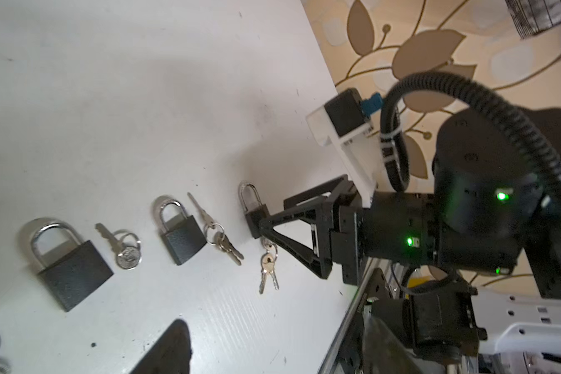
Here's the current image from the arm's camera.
For someone looking through this camera's viewfinder, is the dark lock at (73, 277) on their left or right?
Left
After the wrist spins the camera 180 degrees about its viewing axis, where does the dark lock appear, left or right?
Right
